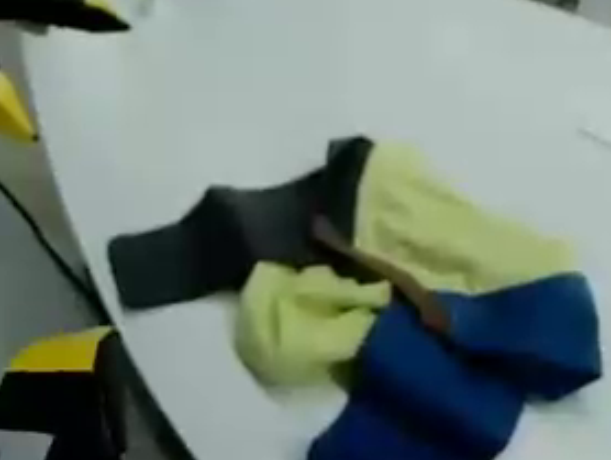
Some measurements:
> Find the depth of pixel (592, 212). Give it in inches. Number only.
16.2
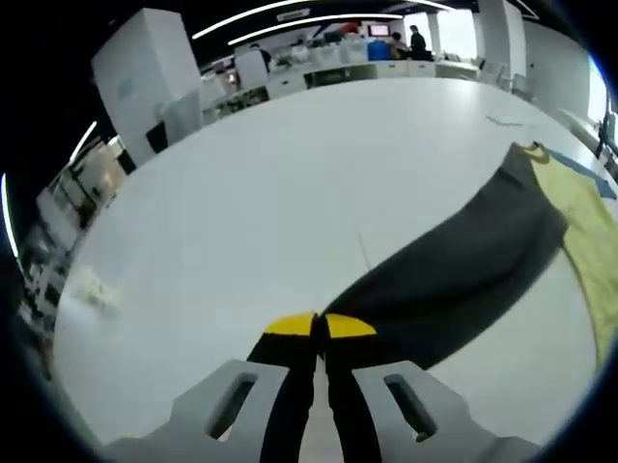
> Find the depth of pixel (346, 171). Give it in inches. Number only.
10.3
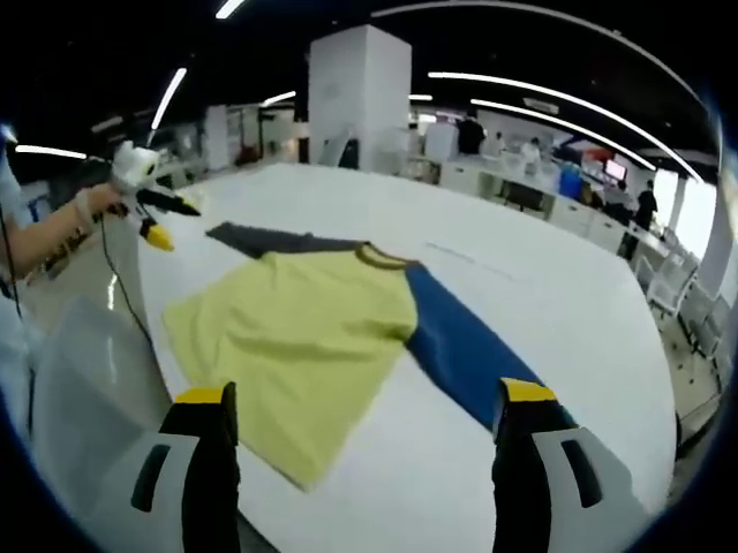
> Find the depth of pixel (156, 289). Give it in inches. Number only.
14.8
